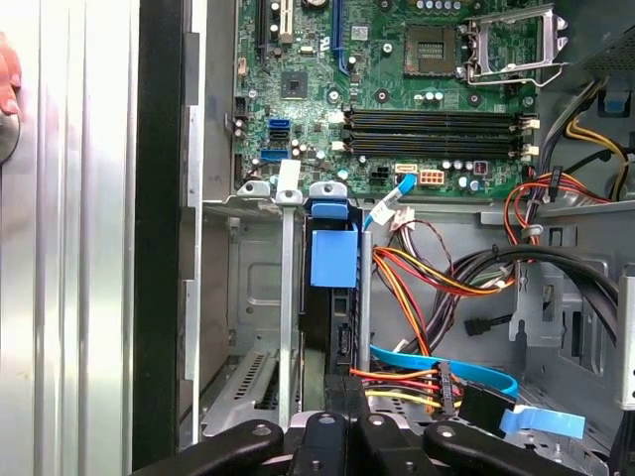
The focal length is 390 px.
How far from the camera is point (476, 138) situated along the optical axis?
0.320m

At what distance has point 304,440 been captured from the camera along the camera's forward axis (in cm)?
10.2

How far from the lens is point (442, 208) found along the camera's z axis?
1.107ft

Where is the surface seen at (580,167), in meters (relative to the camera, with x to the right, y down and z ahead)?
(0.226, -0.065, 0.333)

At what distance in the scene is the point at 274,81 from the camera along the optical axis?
0.328 meters

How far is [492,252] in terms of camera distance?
289 millimetres

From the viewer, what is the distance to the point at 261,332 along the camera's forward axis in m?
0.345

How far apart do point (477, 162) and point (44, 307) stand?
1.314 feet

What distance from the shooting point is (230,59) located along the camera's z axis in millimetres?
320

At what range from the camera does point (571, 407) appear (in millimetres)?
273

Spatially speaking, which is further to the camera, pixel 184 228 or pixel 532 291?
pixel 532 291

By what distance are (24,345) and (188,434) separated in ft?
0.889

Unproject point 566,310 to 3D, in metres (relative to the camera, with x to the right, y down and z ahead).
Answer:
(0.212, 0.058, 0.331)

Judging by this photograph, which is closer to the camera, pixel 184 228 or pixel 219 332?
pixel 184 228

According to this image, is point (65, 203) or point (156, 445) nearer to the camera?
point (156, 445)

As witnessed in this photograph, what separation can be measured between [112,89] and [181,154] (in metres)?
0.236

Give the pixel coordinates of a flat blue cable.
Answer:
[466,373]

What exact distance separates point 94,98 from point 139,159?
0.235m
